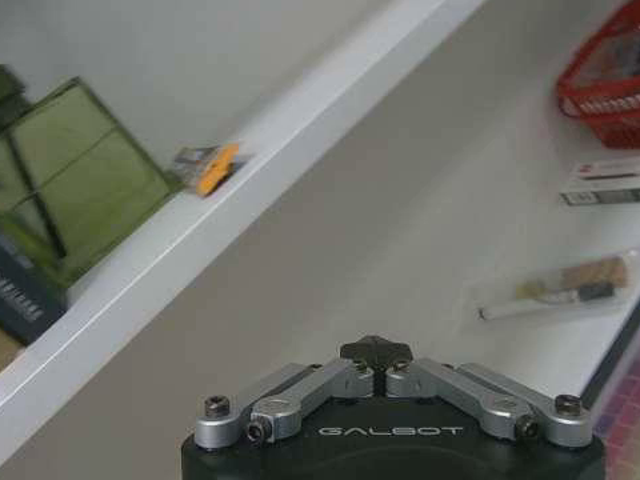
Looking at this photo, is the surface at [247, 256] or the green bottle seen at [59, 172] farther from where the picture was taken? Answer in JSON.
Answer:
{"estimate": "surface at [247, 256]"}
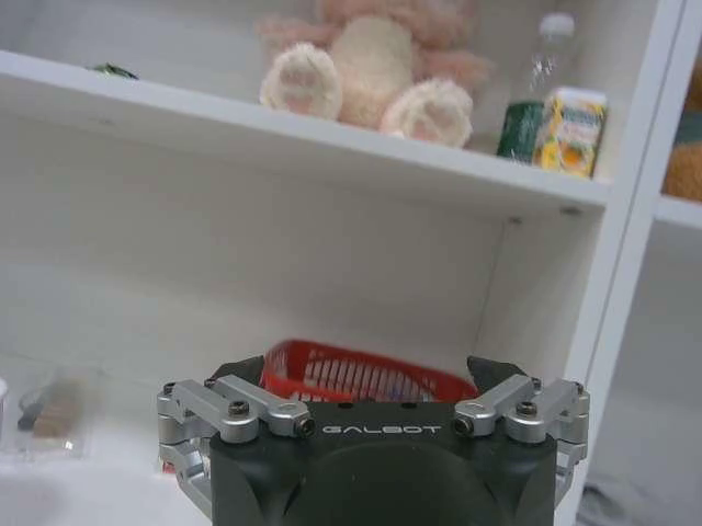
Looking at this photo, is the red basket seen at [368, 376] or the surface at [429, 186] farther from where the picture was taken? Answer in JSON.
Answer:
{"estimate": "red basket seen at [368, 376]"}
